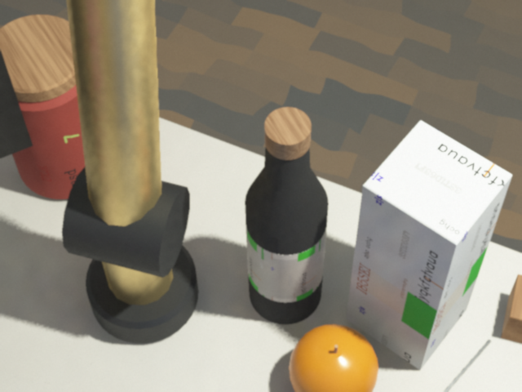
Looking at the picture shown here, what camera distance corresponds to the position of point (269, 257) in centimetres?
77.1

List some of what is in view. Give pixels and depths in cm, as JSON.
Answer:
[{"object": "bottle", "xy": [286, 224], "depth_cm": 73.5}]

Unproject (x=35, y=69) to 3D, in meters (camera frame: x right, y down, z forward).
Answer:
(-0.172, -0.097, 0.810)

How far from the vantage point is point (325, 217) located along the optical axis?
2.468ft

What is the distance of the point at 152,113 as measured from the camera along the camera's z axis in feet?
2.23

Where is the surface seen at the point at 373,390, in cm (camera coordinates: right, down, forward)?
(8.8, 15.2, 82.9)

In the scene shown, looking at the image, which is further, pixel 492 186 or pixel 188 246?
pixel 188 246

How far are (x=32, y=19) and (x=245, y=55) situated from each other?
125.8cm

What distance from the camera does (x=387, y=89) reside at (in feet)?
6.66

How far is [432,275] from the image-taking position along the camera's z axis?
716 millimetres

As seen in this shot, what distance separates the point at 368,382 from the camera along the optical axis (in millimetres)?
783

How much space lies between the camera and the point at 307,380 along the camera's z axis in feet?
2.56

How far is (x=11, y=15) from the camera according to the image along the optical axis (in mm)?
2141

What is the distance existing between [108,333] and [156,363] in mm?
46

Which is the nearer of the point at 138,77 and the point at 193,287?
the point at 138,77

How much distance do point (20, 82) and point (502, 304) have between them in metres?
0.42

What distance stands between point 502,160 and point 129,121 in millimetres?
1373

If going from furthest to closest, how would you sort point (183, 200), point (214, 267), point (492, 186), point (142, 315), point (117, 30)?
point (214, 267) > point (142, 315) > point (183, 200) > point (492, 186) > point (117, 30)
